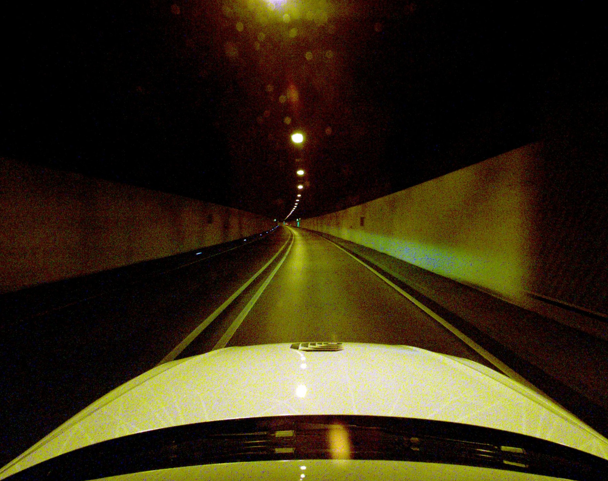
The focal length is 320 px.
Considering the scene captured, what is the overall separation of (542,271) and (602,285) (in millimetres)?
982

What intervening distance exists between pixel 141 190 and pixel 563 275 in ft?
40.0

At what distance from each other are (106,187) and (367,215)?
13023 millimetres

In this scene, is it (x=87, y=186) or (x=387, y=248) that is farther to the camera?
(x=387, y=248)

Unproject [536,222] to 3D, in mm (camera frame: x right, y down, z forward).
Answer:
(3495, -265, 4647)

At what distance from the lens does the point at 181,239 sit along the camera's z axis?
15.4 m

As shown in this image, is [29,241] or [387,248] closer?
[29,241]

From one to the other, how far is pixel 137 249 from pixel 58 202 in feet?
13.0

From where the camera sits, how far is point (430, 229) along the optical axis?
29.3ft

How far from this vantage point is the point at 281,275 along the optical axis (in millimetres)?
9285

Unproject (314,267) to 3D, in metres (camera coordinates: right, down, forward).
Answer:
(0.39, 0.90, 10.98)

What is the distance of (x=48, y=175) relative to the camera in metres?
7.51

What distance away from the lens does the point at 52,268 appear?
25.6 ft

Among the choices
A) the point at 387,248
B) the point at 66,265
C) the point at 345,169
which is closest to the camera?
the point at 66,265

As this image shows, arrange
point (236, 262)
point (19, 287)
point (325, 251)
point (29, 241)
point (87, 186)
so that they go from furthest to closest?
point (325, 251) > point (236, 262) > point (87, 186) > point (29, 241) > point (19, 287)

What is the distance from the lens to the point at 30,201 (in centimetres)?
706

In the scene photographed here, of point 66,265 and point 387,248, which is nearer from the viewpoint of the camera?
point 66,265

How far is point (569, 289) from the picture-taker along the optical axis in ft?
13.3

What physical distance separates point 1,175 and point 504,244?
31.7 feet

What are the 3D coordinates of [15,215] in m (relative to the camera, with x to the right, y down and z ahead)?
(-5.98, -0.52, 6.75)

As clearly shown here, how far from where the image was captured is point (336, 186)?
2872cm

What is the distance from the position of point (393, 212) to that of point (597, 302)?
946 centimetres

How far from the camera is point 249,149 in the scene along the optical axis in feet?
47.4
